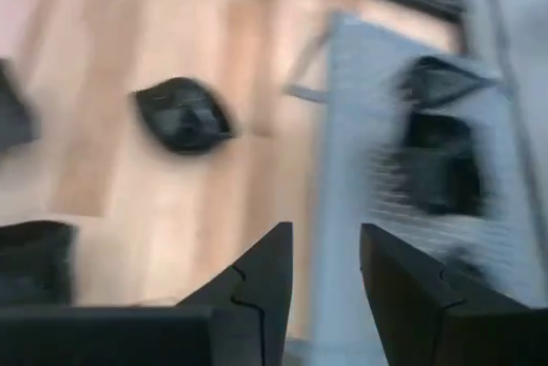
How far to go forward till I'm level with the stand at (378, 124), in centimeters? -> 19.9 cm
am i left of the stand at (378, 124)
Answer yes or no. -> yes
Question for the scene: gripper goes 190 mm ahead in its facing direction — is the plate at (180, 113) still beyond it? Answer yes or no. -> yes
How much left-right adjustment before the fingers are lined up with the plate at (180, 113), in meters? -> left: 0.129 m
